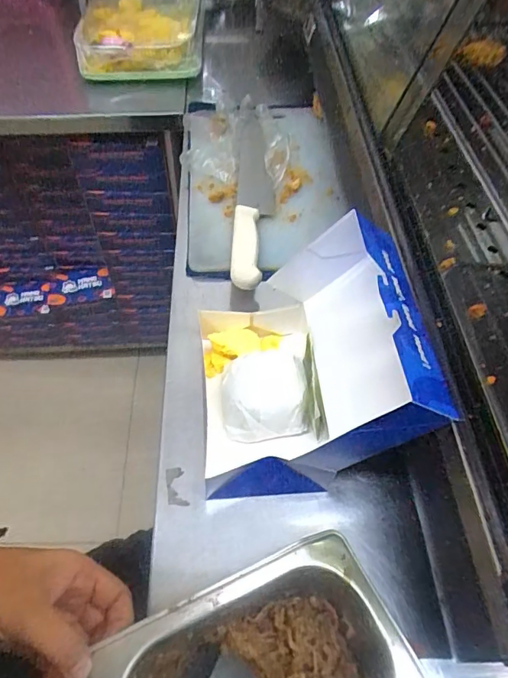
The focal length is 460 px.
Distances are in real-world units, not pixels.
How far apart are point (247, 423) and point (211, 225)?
0.296m

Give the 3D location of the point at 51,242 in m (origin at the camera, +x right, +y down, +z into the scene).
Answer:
(-0.526, -0.250, 1.175)

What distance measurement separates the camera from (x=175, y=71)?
2.690 ft

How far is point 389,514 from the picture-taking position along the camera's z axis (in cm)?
40.9

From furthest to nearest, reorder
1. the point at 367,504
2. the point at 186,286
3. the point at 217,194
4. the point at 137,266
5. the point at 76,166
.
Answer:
1. the point at 137,266
2. the point at 76,166
3. the point at 217,194
4. the point at 186,286
5. the point at 367,504

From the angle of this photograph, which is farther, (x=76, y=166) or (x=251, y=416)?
(x=76, y=166)

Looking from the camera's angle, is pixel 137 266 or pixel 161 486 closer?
pixel 161 486

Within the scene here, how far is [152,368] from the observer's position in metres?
1.431

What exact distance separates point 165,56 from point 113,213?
0.335 m

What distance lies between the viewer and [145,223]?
1022mm

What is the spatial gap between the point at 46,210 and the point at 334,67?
0.709m

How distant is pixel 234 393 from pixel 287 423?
56 millimetres

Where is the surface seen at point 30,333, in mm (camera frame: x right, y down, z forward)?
(-647, -16, 1307)

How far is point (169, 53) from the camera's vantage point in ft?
2.640

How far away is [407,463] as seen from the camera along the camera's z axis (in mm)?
418

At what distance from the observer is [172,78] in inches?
32.68

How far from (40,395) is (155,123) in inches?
41.04

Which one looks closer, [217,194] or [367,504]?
[367,504]

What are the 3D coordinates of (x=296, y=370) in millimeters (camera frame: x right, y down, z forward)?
(39, 29, 440)

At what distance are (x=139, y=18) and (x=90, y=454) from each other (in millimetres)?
1177

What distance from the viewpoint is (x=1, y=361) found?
1.481m

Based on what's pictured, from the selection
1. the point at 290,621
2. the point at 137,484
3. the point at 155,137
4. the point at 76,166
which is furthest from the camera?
the point at 137,484

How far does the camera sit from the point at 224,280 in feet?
1.870
